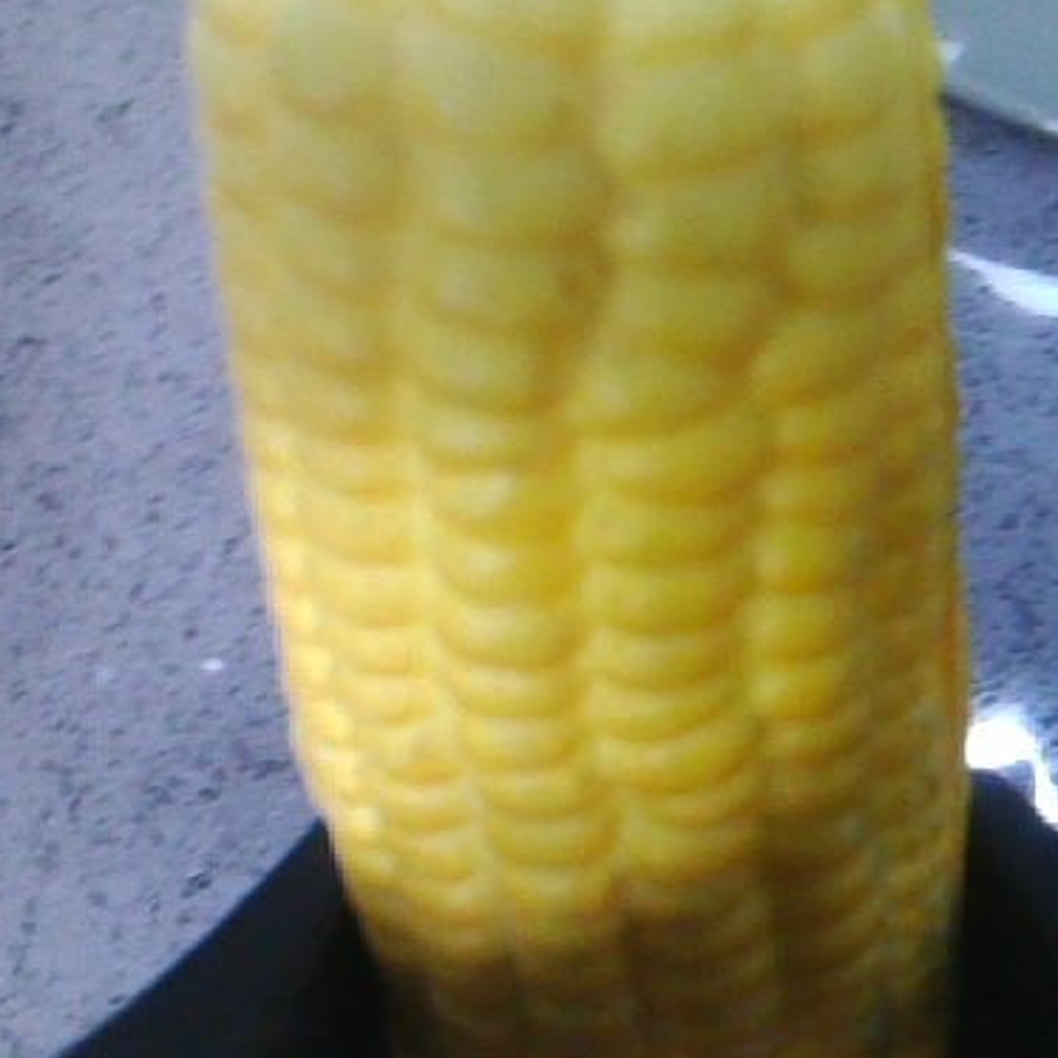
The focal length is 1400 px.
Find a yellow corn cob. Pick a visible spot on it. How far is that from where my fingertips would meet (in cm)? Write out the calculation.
Where the fingertips would meet: pixel (667, 875), depth: about 12.0 cm
Yellow corn cob: pixel (574, 177), depth: about 7.0 cm
Ahead = object depth - fingertip depth = 7.0 - 12.0 = -5.0 cm
Right of the fingertips: about -0.5 cm
Down from the fingertips: about -4.8 cm
Straight-line distance = sqrt(ahead^2 + right^2 + down^2) = sqrt((-5.0)^2 + (-0.5)^2 + (-4.8)^2) = 6.9 cm
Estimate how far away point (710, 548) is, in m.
0.08
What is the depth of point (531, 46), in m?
0.07
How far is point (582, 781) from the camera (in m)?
0.08
